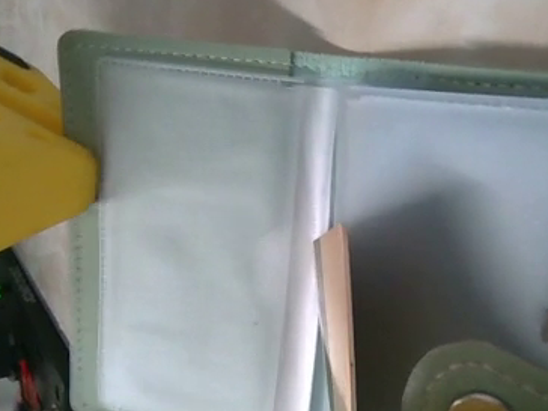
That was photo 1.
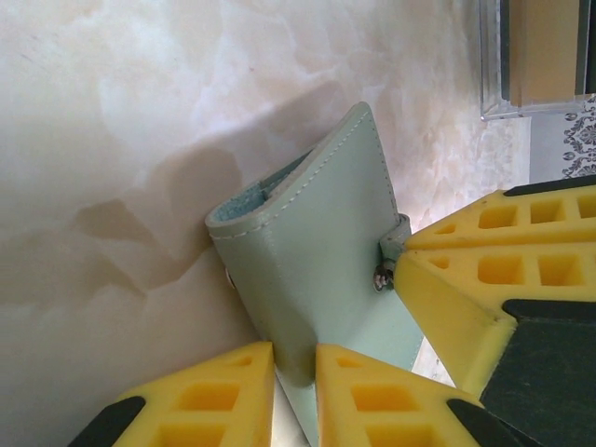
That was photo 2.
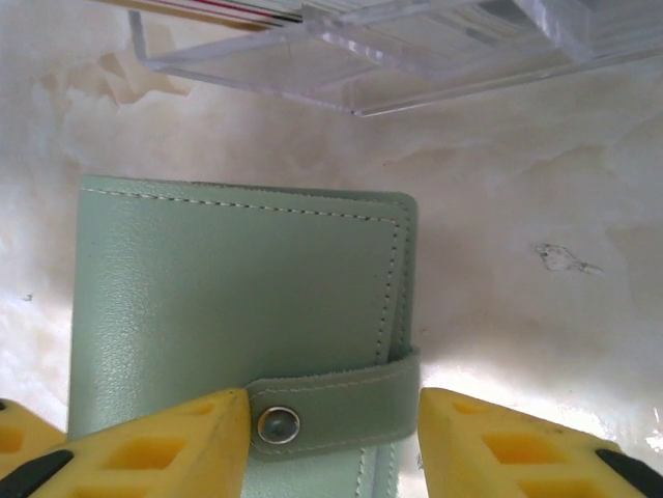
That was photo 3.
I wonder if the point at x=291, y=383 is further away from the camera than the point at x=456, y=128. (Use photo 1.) Yes
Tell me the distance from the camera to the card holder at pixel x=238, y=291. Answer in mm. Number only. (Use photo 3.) 95
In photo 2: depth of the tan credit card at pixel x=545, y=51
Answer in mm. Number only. 249
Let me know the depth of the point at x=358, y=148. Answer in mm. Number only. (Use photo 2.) 109
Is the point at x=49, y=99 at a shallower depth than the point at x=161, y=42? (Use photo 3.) No
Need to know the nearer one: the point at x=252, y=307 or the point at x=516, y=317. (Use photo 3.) point at x=252, y=307
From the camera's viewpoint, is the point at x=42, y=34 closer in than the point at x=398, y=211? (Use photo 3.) No
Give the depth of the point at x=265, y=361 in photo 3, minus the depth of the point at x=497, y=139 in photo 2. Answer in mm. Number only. -244
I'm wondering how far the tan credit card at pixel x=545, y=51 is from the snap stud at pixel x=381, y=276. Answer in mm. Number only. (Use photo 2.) 237
